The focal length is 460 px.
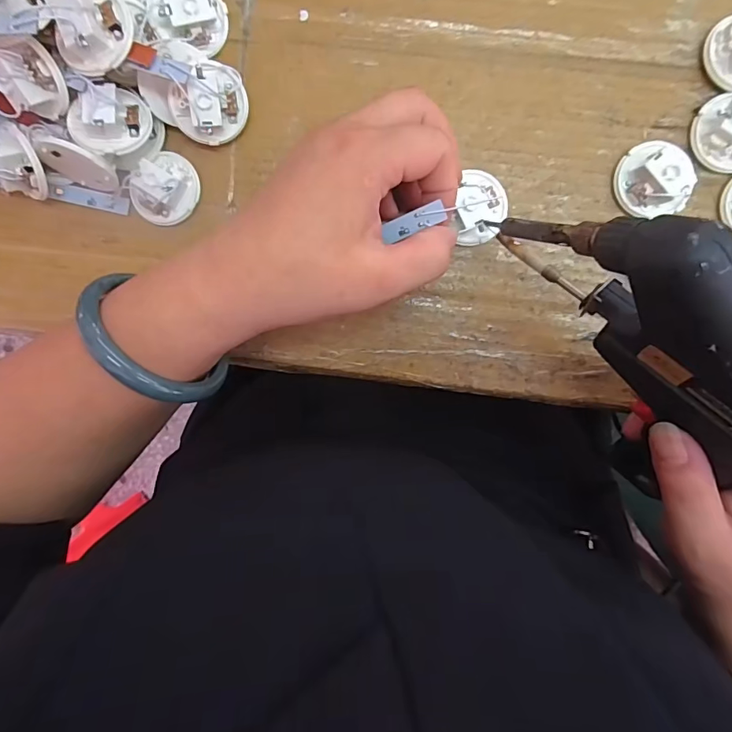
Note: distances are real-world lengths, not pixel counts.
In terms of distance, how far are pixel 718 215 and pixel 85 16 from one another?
31.8cm

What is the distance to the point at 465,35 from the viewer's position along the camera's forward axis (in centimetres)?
22.6

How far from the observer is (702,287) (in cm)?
13.4

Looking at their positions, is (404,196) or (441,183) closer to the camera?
(441,183)

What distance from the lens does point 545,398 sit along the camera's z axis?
0.258 m

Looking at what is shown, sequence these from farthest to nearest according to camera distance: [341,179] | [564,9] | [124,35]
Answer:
1. [564,9]
2. [124,35]
3. [341,179]

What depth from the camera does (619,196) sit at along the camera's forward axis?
9.30 inches

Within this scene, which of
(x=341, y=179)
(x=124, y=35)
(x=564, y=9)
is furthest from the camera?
(x=564, y=9)

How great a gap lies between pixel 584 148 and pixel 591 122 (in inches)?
0.53

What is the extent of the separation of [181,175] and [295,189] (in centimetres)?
10.2

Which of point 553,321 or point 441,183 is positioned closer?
point 441,183

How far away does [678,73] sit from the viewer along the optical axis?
0.226 metres

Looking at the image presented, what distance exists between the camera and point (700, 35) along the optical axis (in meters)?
0.222

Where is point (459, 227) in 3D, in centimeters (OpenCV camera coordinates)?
(4.8, -7.3, 23.1)

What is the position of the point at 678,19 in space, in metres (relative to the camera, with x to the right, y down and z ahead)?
(0.160, -0.178, 0.222)

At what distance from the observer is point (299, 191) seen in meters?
0.169

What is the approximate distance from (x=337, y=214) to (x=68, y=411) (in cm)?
16.3

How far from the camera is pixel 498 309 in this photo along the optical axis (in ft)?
0.819

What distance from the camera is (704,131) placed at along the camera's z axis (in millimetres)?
224

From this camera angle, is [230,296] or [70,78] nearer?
[230,296]

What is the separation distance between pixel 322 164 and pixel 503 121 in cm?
12.3

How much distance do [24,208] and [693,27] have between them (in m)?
0.372

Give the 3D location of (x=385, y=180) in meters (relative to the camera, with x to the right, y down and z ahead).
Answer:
(0.008, -0.075, 0.178)
